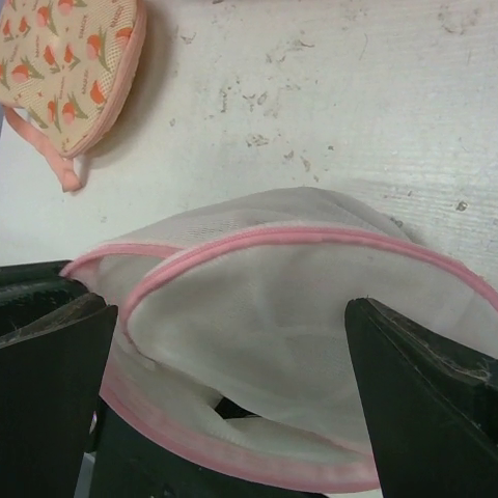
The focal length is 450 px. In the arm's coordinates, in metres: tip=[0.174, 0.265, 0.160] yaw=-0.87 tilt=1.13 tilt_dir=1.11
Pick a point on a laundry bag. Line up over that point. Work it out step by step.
Laundry bag: pixel (231, 282)
Where the gripper would land: (227, 303)
Gap right in the image ≈ 0.008 m
Gap up in the image ≈ 0.006 m
Image right, in the arm's axes = (cos(yaw), sin(yaw)) = (cos(-0.87), sin(-0.87)) = (0.645, -0.764)
Image up, in the arm's axes = (-sin(yaw), cos(yaw)) = (0.764, 0.645)
Move = gap right × image right + gap up × image up = 0.008 × (0.645, -0.764) + 0.006 × (0.764, 0.645) = (0.010, -0.002) m
Goal = tip + move = (0.174, 0.265) + (0.010, -0.002) = (0.184, 0.263) m
Length of the move = √(0.010² + (-0.002)²) = 0.010 m
Lined up already (within 0.02 m)? 0.010 < 0.02, so yes
